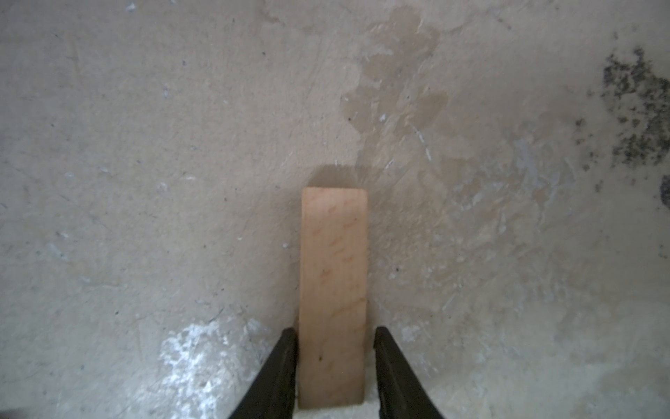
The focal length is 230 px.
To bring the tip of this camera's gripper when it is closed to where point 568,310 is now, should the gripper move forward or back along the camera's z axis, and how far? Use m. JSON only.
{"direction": "forward", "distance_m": 0.021}

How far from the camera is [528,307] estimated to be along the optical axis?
4.42 inches

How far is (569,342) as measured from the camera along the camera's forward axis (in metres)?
0.115

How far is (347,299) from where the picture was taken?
8.6 centimetres

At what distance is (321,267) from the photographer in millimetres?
85

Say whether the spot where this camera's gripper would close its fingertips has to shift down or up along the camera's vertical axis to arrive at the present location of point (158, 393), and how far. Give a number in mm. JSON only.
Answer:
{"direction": "down", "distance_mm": 17}

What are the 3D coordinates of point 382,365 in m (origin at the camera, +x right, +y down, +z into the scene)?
(0.017, 0.051, 0.082)

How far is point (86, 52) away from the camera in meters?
0.090

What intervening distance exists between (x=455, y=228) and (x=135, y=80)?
14.5 cm

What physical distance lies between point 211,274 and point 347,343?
0.059 metres

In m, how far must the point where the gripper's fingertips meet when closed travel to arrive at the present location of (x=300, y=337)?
0.017

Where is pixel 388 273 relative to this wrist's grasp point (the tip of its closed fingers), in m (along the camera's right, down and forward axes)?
(0.025, -0.024, 0.010)

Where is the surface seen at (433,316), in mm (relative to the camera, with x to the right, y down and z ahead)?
(44, 46, 106)

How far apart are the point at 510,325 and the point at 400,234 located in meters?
0.067

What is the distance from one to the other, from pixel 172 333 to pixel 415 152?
123 millimetres

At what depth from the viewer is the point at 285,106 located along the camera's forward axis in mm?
99

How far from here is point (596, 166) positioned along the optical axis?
11.8 cm

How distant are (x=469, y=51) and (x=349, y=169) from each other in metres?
0.077

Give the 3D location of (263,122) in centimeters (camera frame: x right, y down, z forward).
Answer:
(-2.9, -3.3, 9.8)

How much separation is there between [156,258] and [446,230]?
0.401 ft

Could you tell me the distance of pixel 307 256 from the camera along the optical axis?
84mm

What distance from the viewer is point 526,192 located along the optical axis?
113 mm
